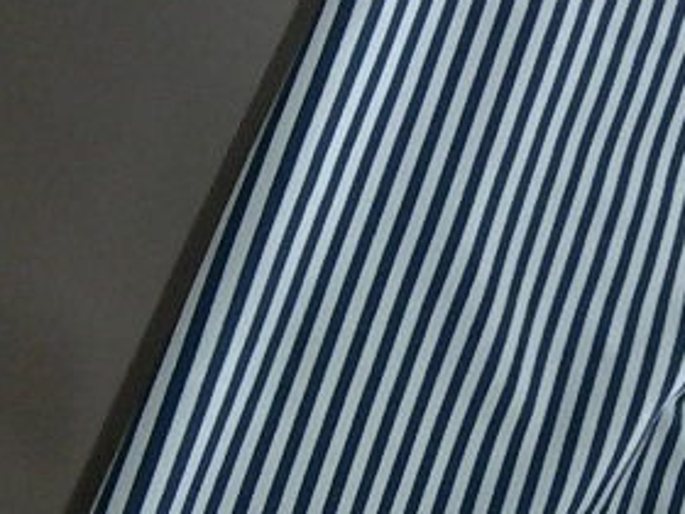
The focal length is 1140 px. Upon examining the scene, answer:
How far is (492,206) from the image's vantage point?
0.262 m

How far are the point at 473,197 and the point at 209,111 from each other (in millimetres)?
61

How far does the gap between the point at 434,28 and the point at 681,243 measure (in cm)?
8.1

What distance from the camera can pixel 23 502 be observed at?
0.774 ft

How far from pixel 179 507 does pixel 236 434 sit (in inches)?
0.74

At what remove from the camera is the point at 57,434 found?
0.238 metres

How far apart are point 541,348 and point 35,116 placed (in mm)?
121

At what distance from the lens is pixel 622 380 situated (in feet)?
0.883

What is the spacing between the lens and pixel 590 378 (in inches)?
10.55

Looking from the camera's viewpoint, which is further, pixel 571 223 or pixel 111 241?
pixel 571 223

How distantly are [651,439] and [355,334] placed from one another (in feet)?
0.263

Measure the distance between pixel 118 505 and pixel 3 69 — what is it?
0.292 ft

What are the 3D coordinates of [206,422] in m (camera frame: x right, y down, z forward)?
(-0.028, 0.035, 0.242)

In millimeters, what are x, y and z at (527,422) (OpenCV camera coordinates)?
(43, 39, 264)

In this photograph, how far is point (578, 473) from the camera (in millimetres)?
266

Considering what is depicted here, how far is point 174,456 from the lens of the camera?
0.788 ft

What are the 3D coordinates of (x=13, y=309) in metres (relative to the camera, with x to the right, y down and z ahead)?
(-0.064, 0.011, 0.235)

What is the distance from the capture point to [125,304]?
0.241 meters

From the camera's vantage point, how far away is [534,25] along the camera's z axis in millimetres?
265
